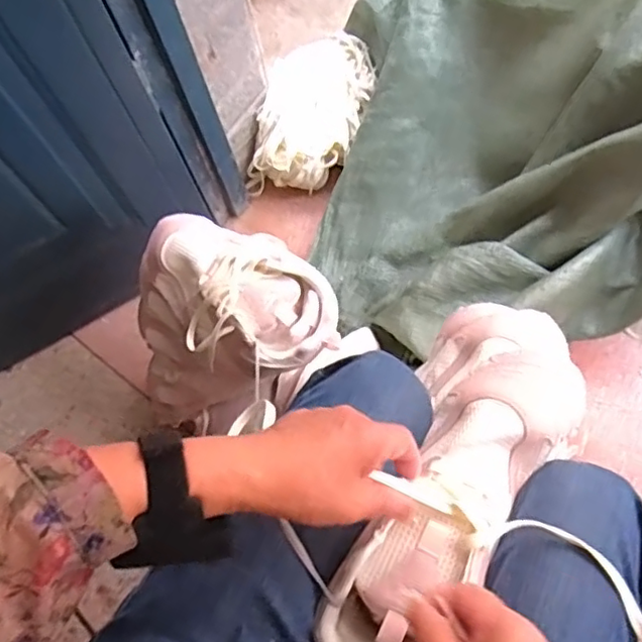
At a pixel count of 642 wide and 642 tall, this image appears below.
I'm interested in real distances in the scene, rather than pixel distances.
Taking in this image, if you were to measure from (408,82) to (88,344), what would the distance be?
644 mm

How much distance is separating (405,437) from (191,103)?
615 millimetres

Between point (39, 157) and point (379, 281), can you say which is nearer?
point (39, 157)

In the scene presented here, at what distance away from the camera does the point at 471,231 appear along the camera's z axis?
89.9cm

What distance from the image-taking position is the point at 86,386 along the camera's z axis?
1007mm

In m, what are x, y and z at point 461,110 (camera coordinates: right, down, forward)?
(0.209, -0.312, 0.938)

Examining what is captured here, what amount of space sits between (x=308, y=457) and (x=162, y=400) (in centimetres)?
55.8

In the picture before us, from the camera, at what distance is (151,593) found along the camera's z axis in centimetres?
43.5

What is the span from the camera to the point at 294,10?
1.340 metres

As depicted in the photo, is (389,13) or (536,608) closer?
(536,608)

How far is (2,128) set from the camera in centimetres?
67.4

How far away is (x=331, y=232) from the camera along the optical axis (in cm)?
102.2

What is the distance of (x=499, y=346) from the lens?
524mm

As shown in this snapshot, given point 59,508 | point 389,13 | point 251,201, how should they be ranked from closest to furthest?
point 59,508 < point 389,13 < point 251,201

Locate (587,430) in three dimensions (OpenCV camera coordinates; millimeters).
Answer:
(379, 155, 897)

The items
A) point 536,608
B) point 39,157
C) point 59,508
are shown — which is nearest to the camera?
point 59,508

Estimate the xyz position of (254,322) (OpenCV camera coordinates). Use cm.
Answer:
(-7.1, 0.2, 67.9)

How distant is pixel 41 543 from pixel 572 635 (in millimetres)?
317

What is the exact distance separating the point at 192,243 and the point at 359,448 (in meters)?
0.434

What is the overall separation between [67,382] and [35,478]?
76.4 centimetres

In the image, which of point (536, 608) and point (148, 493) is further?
point (536, 608)

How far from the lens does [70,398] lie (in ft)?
3.293

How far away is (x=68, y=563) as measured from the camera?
11.96 inches
